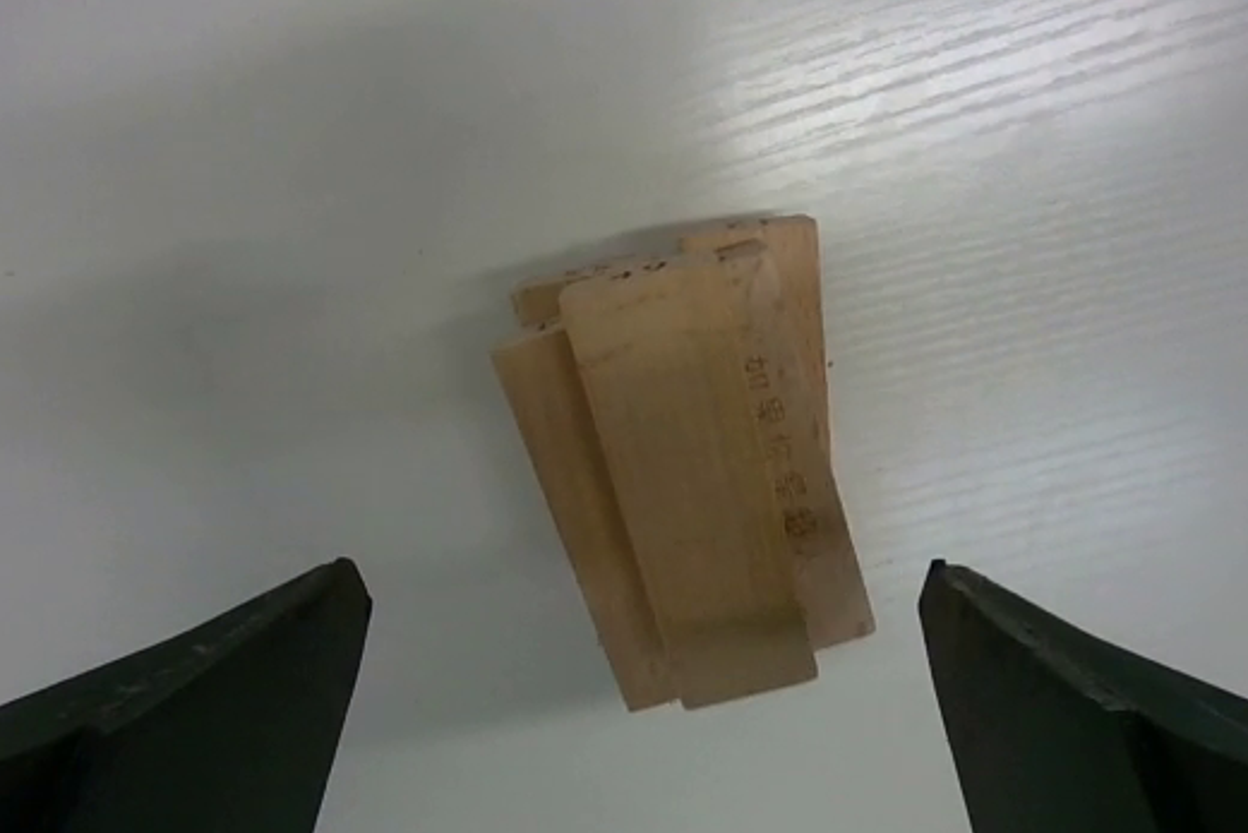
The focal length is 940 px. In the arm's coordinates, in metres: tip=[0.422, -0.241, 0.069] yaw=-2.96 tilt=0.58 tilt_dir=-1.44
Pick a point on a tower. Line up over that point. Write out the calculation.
Tower: at (685, 469)
Where the gripper would land: (638, 549)
Offset right in the picture ≈ 0.009 m
Offset up in the picture ≈ 0.015 m
Picture right, in the arm's axes = (cos(yaw), sin(yaw)) = (cos(-2.96), sin(-2.96)) = (-0.984, -0.181)
Picture up, in the arm's axes = (-sin(yaw), cos(yaw)) = (0.181, -0.984)
Move = offset right × picture right + offset up × picture up = 0.009 × (-0.984, -0.181) + 0.015 × (0.181, -0.984) = (-0.006, -0.016) m
New position = tip + move = (0.422, -0.241) + (-0.006, -0.016) = (0.416, -0.257) m
Length of the move = √((-0.006)² + (-0.016)²) = 0.017 m
Already lined up (within 0.02 m)? 0.017 < 0.02, so yes
